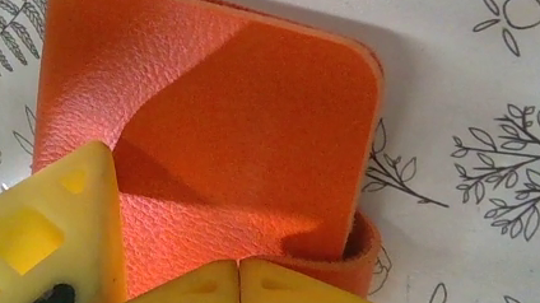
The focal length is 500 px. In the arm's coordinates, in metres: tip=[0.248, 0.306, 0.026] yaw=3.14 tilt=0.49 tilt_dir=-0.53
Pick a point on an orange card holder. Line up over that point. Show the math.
Orange card holder: pixel (233, 111)
Where the gripper would land: (268, 247)
Error right in the image ~ -0.002 m
Error up in the image ~ 0.032 m
Image right, in the arm's axes = (cos(yaw), sin(yaw)) = (cos(3.14), sin(3.14)) = (-1.000, 0.002)
Image up, in the arm's axes = (-sin(yaw), cos(yaw)) = (-0.002, -1.000)
Move = error right * image right + error up * image up = -0.002 * (-1.000, 0.002) + 0.032 * (-0.002, -1.000) = (0.002, -0.032) m
Goal = tip + move = (0.248, 0.306) + (0.002, -0.032) = (0.250, 0.274) m
Length of the move = sqrt(0.002**2 + (-0.032)**2) = 0.032 m
Lined up before moving (within 0.02 m)? 0.032 >= 0.02, so no
